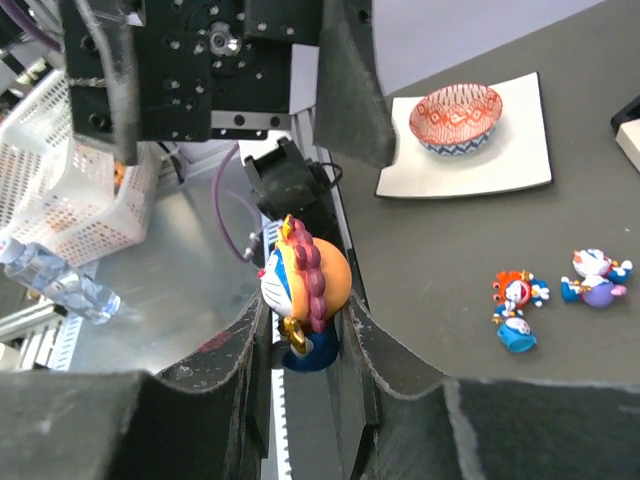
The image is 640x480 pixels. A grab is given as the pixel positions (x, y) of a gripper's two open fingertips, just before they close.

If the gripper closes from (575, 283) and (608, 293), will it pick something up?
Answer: No

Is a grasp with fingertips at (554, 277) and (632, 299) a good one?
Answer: Yes

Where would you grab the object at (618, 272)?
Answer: [[552, 272], [638, 295]]

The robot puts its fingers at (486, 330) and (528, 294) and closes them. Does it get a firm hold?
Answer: No

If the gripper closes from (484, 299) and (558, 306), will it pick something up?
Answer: Yes

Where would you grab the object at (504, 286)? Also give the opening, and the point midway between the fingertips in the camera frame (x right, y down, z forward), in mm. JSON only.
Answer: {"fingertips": [[490, 343], [550, 284]], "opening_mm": 89, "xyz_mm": [202, 70, 391]}

